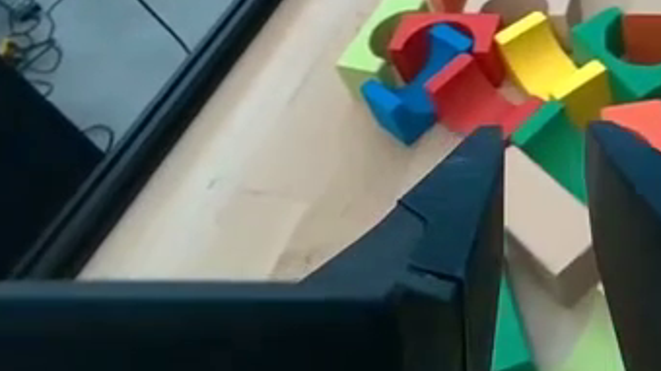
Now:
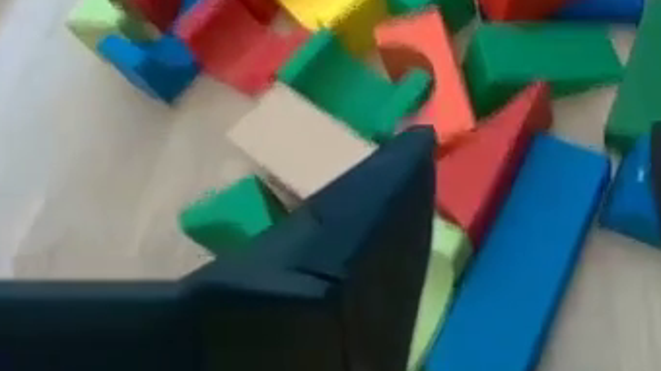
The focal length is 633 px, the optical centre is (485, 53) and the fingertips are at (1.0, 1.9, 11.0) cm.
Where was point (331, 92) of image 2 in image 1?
[555, 160]
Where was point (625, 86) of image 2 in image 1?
out of view
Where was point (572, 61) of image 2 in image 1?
out of view
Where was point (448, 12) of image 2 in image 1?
out of view
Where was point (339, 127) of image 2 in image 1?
[565, 193]
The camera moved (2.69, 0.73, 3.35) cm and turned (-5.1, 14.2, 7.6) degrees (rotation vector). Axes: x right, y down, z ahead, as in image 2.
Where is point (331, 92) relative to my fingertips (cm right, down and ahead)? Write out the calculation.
Match in image 1: (555, 160)
Lens distortion: small
With the camera's turn undone = (555, 160) rotated by (5.1, -14.2, -7.6) degrees = (407, 103)
Disparity in x = 407 - 331 = 76 px
Pixels from centre = 407 - 485 = -78 px
Depth = (focal length * move right - pixels from centre * move ahead) / disparity = (633 * 2.69 - (-78) * 3.35) / 76 = (1702.77 - (-261.3)) / 76 = 1964.07 / 76 = 25.8 cm
Right of the camera = (x - centre x) * depth / focal length = (331 - 485) * 25.8 / 633 = -6.3 cm
Down from the camera = (y - centre y) * depth / focal length = (92 - 53) * 25.8 / 633 = 1.6 cm
Offset = (right, down, depth) - fingertips = (-6.3, 1.6, 25.8) - (1.0, 1.9, 11.0) = (-7.3, -0.3, 14.8) cm
Is that point where the fingertips would close? no
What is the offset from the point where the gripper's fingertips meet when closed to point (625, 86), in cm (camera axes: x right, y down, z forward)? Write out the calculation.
Match in image 1: out of view, so can't triangulate
Estimated depth ~ 24.3 cm
Right of the camera = (x - centre x) * depth / focal length = (625 - 485) * 24.3 / 633 = 5.4 cm
Down from the camera = (y - centre y) * depth / focal length = (86 - 53) * 24.3 / 633 = 1.3 cm
Offset = (right, down, depth) - fingertips = (5.4, 1.3, 24.3) - (1.0, 1.9, 11.0) = (4.4, -0.6, 13.3) cm
Is that point where the fingertips would close? no
